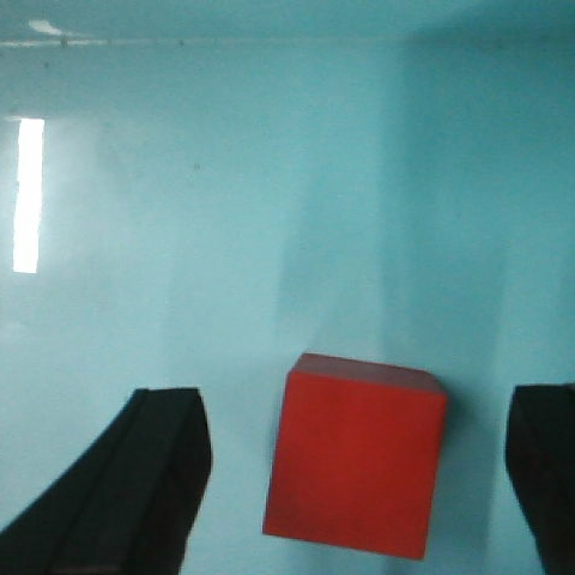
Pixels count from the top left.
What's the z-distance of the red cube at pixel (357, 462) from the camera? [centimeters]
14.1 cm
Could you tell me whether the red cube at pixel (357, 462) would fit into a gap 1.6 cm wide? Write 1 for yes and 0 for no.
0
